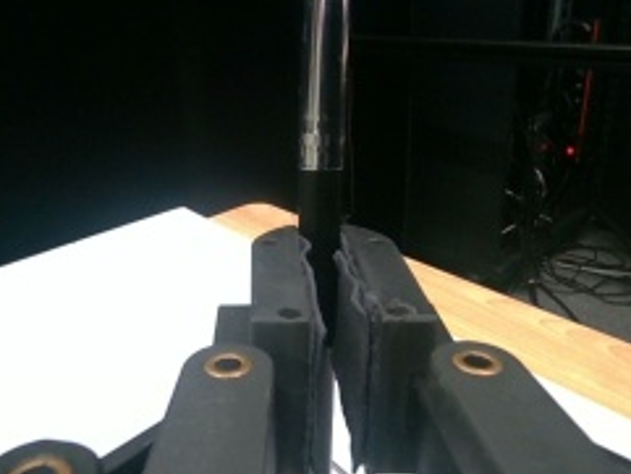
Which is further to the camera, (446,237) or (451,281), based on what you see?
(446,237)

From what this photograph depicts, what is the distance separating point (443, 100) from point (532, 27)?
0.327 metres

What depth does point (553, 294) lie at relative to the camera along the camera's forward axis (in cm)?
169.6

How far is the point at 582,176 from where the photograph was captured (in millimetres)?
1993

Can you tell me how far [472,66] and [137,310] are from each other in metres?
1.307

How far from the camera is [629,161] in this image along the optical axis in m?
1.774

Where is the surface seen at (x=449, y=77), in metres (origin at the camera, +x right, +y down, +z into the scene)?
(0.352, -0.426, 1.552)

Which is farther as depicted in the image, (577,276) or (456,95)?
(577,276)

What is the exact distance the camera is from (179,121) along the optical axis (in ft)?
3.351

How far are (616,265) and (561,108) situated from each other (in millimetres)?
529

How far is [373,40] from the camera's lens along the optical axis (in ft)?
4.267

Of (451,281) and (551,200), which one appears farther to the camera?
(551,200)

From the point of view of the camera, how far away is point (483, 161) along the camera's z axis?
159.0 centimetres

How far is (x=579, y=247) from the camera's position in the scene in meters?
2.003

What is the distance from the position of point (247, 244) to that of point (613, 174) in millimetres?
1695

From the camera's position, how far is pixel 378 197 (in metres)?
1.687

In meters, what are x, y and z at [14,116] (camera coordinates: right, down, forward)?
(-0.449, -0.180, 0.813)
